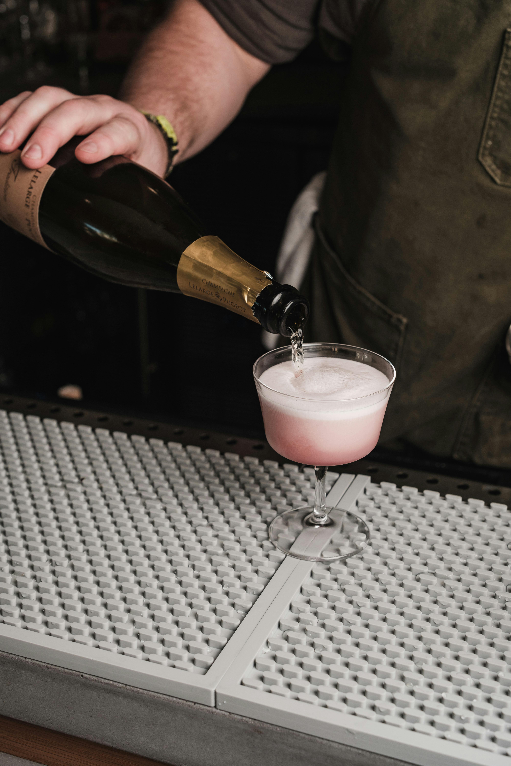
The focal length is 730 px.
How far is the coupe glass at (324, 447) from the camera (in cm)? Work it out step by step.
Endpoints: (331, 344), (297, 558)
Real size ≈ 21.1 cm
Size in pixels = √((331 − 297)² + (558 − 344)²) = 217 px
Distance from the camera = focal length × real size ÷ size in pixels = 730 × 21.1 ÷ 217 = 71.0 cm
